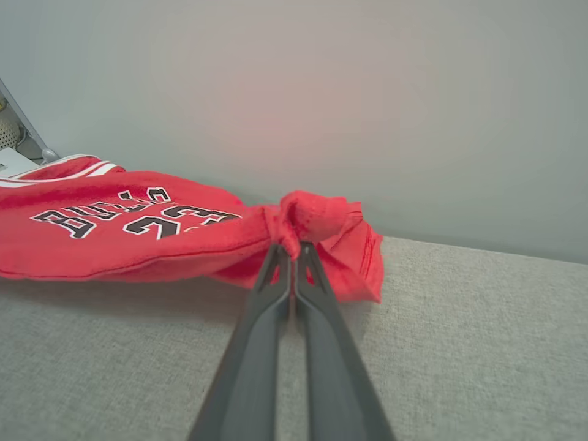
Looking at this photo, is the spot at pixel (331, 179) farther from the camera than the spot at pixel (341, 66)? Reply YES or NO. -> YES
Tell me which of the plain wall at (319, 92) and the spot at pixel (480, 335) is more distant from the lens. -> plain wall at (319, 92)
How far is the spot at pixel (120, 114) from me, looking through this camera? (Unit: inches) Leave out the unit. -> 14.9
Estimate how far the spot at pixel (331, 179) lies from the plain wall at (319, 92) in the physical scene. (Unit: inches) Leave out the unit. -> 4.0
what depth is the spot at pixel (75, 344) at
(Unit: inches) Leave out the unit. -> 6.5
